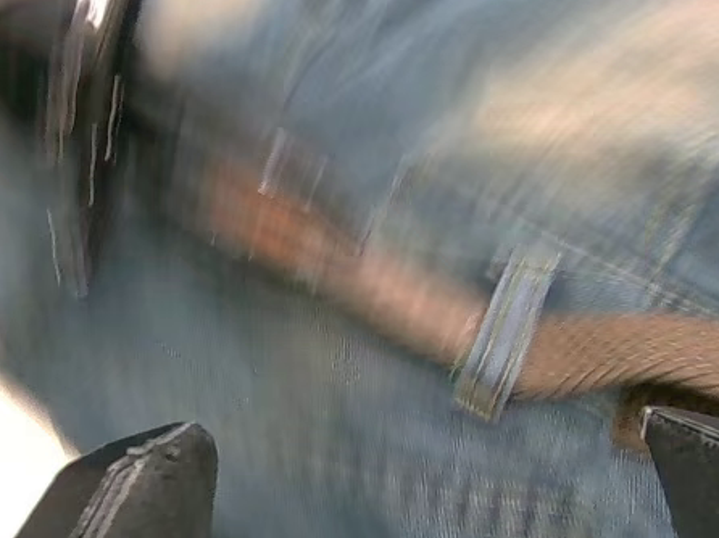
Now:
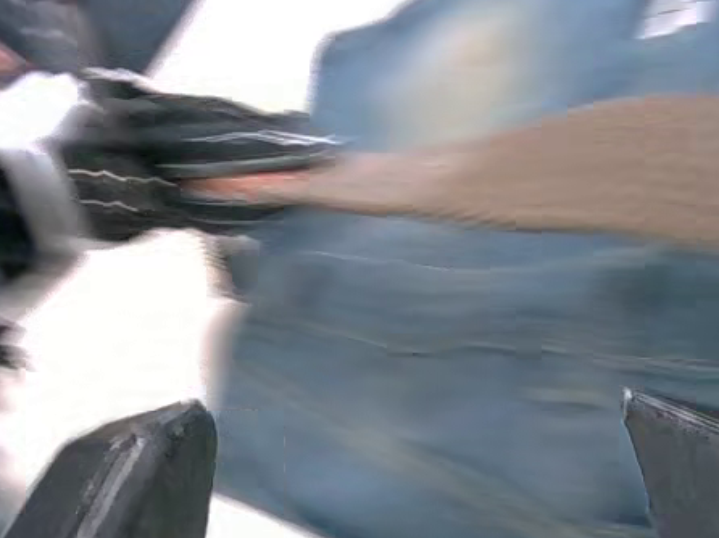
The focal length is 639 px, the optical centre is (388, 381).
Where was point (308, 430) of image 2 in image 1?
hidden
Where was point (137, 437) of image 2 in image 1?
on the gripper
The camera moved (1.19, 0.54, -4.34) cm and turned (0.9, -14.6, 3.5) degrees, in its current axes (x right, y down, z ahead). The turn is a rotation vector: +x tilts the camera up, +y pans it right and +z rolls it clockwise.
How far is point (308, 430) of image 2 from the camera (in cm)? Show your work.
In image 1: hidden, so can't triangulate
Depth by eye ≈ 29.1 cm
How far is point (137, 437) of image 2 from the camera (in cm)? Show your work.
In image 1: it moves with the camera, so can't triangulate
Depth by eye ≈ 7.5 cm
